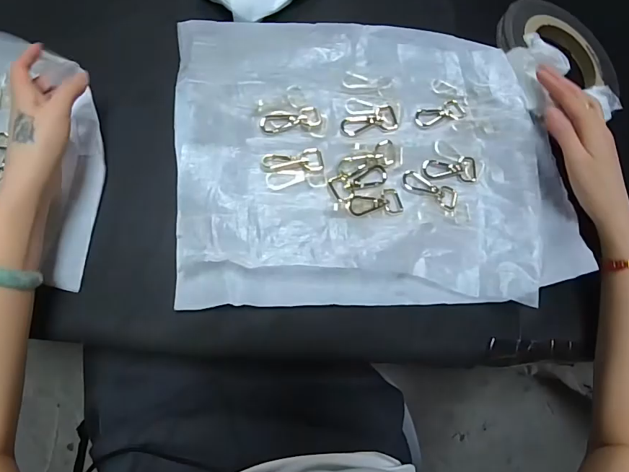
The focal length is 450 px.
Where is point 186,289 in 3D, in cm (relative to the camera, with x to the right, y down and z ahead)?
(-9.3, 3.8, 31.3)

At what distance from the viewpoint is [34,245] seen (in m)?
0.263

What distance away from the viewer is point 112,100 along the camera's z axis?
34.5 centimetres

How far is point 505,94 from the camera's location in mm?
358

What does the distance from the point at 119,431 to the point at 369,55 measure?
0.419m

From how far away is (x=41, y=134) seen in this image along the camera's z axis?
0.820 feet

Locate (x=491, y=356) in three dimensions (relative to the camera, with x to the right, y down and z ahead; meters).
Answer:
(0.153, 0.094, 0.344)

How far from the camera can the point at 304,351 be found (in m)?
0.338

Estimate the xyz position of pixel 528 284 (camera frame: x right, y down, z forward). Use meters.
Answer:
(0.168, 0.031, 0.314)

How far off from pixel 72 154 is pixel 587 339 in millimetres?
489

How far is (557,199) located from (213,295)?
31.0cm

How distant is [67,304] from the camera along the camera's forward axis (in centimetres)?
31.2

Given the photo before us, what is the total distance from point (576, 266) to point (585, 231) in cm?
4.3

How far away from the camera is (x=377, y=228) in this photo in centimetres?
33.4

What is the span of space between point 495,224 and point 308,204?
0.514ft

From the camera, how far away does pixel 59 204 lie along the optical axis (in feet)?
1.046

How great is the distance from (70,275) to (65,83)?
0.154 meters

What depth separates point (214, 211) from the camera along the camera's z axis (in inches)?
12.30
